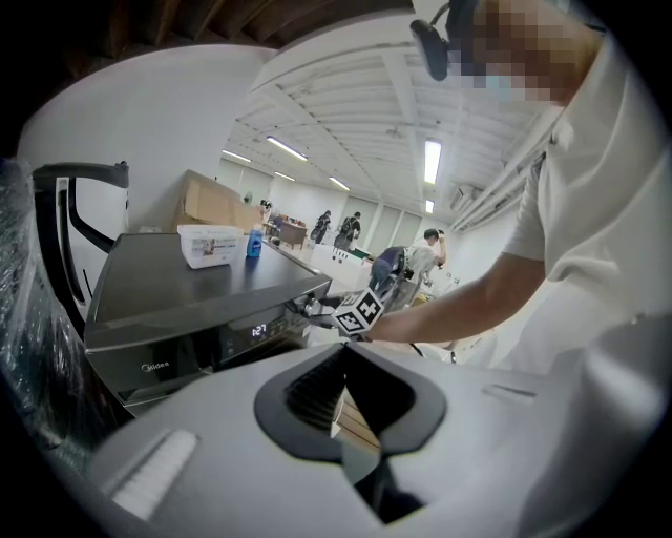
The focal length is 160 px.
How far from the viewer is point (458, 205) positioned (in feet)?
9.864

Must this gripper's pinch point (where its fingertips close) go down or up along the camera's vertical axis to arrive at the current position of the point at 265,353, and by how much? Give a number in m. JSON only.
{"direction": "down", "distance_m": 0.160}

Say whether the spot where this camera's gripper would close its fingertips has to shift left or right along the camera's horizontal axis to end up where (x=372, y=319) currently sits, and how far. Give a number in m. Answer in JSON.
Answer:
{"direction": "right", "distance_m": 0.060}

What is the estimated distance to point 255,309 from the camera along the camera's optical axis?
0.932ft

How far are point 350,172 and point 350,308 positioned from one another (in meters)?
4.848

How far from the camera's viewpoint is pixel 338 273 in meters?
3.698

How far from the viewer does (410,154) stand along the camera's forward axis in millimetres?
2318

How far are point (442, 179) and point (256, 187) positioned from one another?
564.8cm

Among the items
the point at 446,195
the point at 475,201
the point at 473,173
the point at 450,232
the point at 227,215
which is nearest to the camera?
the point at 227,215

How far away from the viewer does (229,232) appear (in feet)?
1.171

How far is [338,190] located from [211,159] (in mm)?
4256

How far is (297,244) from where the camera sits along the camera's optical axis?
481.5 centimetres

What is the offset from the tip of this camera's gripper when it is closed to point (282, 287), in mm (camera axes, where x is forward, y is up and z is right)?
(287, -1, -154)

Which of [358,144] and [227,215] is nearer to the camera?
[227,215]

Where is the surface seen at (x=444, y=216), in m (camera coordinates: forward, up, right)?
(4.292, 1.546, 3.280)

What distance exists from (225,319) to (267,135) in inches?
179.49

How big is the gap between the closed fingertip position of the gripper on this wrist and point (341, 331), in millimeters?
258

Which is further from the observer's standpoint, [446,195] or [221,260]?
[446,195]

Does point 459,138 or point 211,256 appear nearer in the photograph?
point 211,256

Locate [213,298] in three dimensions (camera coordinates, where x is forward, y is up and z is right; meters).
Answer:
(0.258, -0.063, -0.244)

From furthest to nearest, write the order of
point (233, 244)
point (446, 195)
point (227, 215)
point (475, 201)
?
point (446, 195), point (475, 201), point (227, 215), point (233, 244)

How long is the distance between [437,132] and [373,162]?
2.078 m

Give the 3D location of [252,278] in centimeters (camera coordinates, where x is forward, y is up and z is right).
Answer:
(38.3, -3.3, -22.7)

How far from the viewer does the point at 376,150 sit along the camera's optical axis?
8.597 ft

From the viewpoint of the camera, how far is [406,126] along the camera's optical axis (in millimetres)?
1421

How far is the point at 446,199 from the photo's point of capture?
334.6 cm

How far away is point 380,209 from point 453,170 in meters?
2.738
